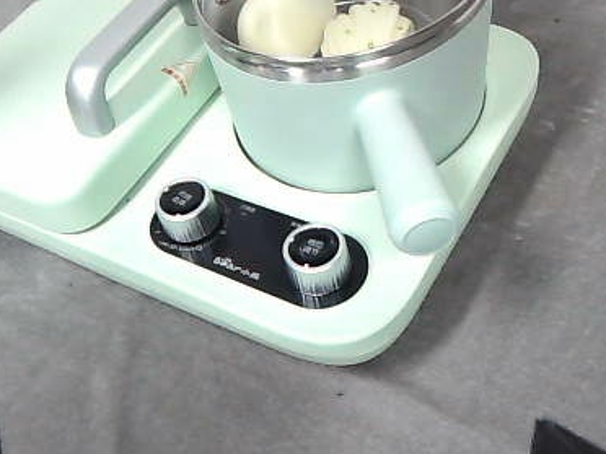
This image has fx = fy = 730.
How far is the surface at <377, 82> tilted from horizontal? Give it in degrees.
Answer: 72°
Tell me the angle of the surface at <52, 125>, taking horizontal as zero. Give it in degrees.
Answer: 2°
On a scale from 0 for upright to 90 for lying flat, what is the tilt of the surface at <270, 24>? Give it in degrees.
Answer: 60°
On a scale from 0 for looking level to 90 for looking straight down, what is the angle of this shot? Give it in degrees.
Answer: 49°
